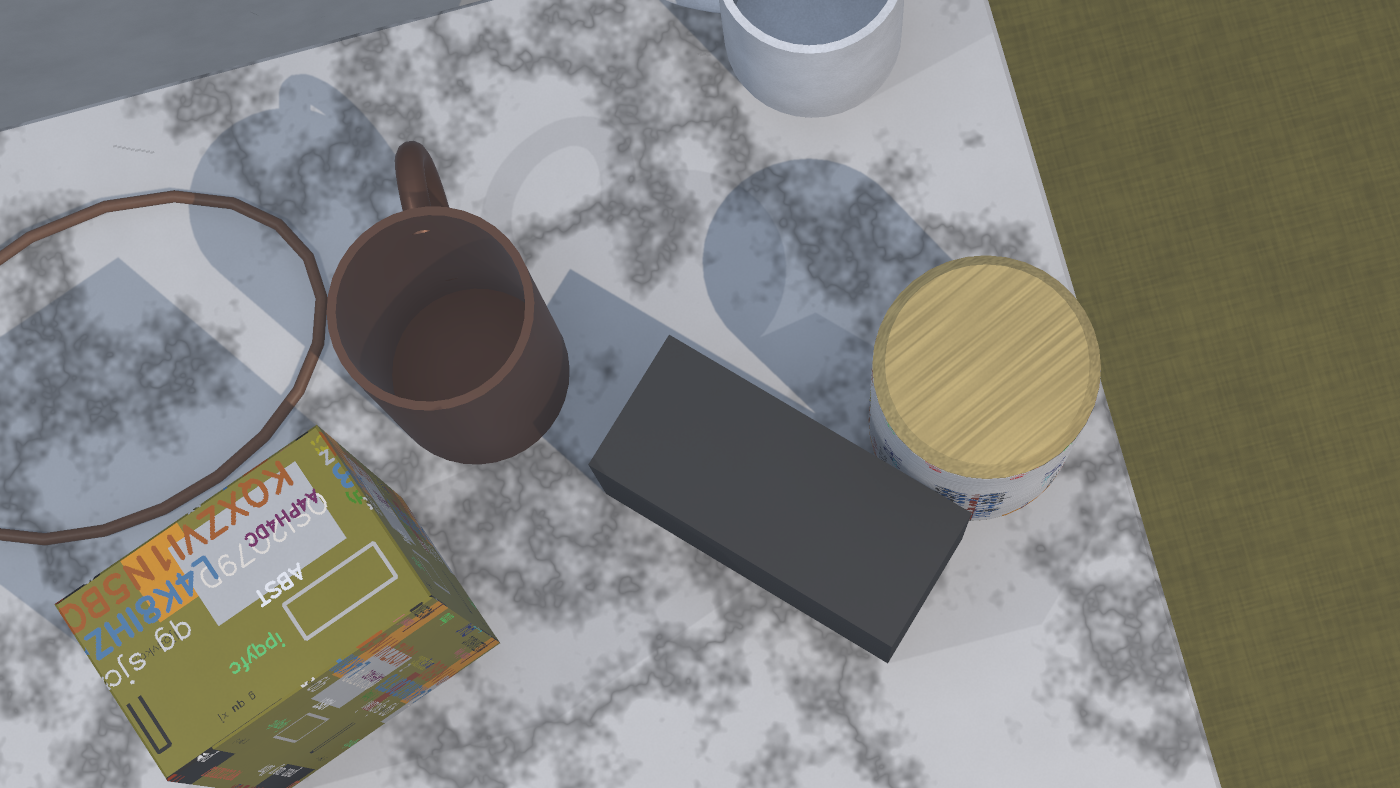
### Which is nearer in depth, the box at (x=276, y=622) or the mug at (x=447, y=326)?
box

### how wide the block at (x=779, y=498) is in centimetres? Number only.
6.1

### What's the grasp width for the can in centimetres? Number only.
7.4

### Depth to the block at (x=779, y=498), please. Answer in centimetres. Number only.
87.3

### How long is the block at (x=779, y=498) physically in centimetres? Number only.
12.1

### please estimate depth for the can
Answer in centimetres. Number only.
83.5

